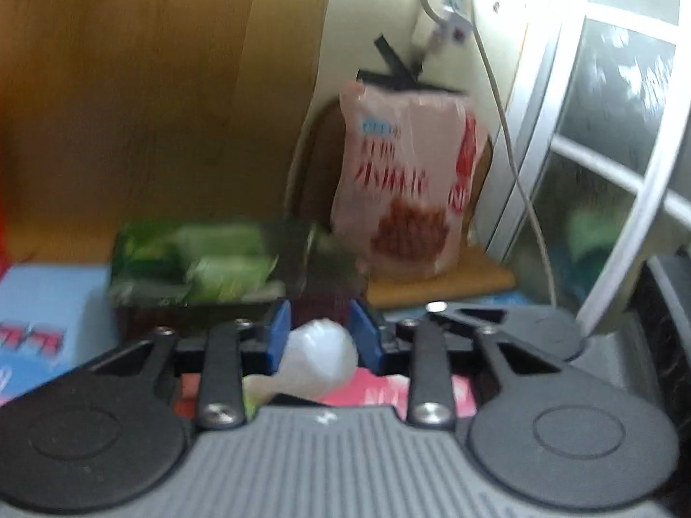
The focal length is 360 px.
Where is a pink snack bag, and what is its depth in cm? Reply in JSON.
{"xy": [409, 181], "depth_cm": 42.7}
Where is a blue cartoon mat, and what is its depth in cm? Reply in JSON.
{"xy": [28, 325], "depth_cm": 23.3}
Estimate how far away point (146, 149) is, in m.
0.348
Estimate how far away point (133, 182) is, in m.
0.358
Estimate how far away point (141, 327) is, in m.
0.215
